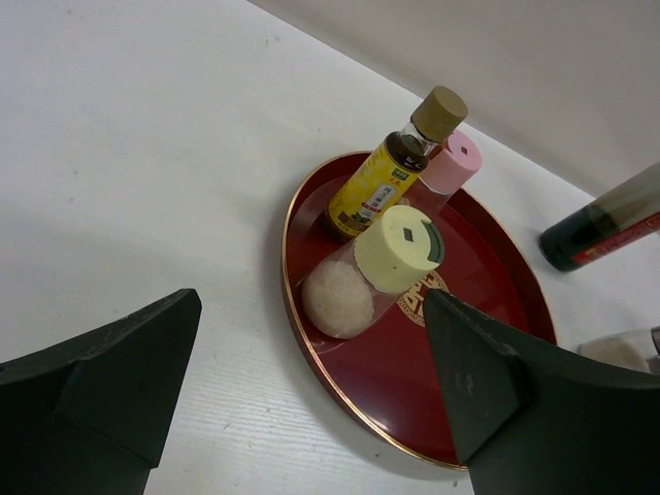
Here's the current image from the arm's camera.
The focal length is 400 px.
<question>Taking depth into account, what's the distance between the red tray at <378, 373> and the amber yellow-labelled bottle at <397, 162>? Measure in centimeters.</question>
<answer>16</answer>
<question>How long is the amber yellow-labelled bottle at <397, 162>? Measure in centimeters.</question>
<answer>15</answer>
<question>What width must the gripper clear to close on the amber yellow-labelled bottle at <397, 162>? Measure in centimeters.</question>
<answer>4</answer>
